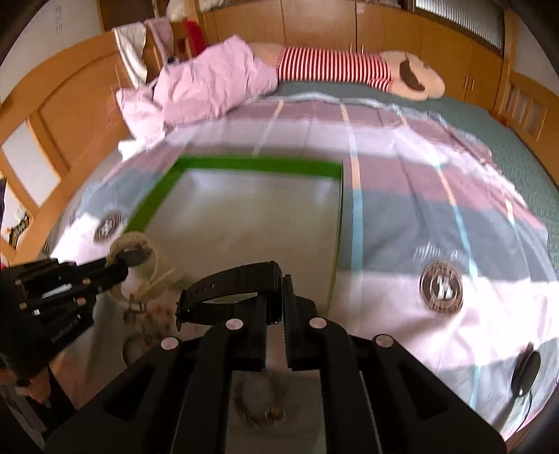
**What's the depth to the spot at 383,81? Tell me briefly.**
The spot at 383,81 sits about 0.688 m away.

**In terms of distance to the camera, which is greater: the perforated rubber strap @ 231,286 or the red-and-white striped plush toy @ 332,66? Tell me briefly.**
The red-and-white striped plush toy is deeper.

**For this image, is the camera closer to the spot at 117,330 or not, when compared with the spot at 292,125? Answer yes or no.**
yes

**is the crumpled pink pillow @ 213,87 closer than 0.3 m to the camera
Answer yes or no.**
no

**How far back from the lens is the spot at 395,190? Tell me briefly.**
I'd say 0.335 m.

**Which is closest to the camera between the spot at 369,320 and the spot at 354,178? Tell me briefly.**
That would be the spot at 369,320.

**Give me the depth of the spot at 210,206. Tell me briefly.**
0.352 m from the camera.

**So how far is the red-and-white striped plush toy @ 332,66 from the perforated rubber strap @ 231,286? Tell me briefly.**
I get 1.004 m.

